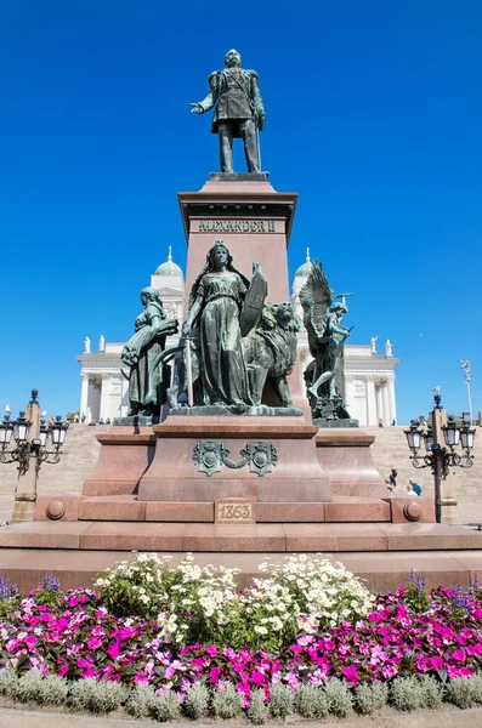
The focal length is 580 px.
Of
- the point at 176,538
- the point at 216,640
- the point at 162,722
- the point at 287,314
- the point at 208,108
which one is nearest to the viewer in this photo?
the point at 162,722

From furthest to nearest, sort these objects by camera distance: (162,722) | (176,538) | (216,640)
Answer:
(176,538)
(216,640)
(162,722)

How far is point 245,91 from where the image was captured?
36.2ft

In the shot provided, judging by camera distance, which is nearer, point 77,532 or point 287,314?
point 77,532

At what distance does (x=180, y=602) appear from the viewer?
4336mm

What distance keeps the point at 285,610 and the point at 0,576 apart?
2.73 m

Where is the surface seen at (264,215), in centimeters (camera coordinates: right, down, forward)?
(40, -261, 1016)

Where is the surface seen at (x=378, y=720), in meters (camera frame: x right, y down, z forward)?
(0.82, 2.13, 3.47)

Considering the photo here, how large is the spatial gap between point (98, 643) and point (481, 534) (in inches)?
169

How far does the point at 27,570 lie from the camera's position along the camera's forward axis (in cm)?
552

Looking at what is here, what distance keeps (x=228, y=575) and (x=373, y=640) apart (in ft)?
3.78

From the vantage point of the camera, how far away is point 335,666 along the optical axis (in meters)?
3.90

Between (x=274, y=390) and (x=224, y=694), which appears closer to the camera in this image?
(x=224, y=694)

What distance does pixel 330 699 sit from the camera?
11.7ft

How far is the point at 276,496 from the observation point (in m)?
7.31

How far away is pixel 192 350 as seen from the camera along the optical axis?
8.72 metres

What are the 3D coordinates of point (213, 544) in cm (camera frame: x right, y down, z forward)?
(-29, 190, 611)

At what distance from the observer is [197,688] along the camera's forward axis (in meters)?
3.56

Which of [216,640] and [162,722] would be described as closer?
[162,722]

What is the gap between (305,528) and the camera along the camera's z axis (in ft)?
21.8

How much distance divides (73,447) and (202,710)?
134 feet

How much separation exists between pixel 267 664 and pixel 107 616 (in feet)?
4.70

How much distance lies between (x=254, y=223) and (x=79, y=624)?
291 inches
